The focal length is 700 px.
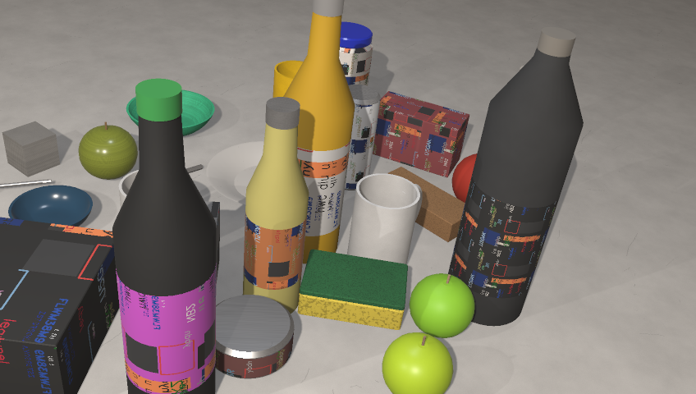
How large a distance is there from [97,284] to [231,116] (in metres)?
0.49

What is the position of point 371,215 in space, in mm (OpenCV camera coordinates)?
(25, 20, 745)

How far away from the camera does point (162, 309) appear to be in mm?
528

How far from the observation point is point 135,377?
0.58m

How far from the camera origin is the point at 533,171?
0.64 meters

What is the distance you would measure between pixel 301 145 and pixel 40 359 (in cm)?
31.2

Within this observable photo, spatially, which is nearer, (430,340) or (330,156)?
(430,340)

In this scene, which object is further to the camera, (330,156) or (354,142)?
(354,142)

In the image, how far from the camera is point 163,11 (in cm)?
140.8

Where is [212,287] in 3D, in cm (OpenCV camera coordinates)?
(-10.7, 7.1, 55.3)

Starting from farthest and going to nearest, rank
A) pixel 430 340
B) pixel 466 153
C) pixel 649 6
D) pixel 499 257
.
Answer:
pixel 649 6 → pixel 466 153 → pixel 499 257 → pixel 430 340

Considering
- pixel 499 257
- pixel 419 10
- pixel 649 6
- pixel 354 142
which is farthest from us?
pixel 649 6

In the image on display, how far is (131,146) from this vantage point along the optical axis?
0.88 meters

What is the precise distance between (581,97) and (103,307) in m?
0.94

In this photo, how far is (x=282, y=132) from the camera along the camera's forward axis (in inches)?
24.45

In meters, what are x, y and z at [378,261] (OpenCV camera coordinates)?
(0.034, 0.070, 0.767)

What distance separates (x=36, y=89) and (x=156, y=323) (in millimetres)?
689

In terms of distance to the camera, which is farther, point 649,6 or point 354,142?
point 649,6

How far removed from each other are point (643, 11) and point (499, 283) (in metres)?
1.32

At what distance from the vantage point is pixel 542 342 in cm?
73.9

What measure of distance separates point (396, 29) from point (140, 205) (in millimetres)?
1066

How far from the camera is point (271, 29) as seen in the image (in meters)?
1.39

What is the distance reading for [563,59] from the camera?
2.016 feet
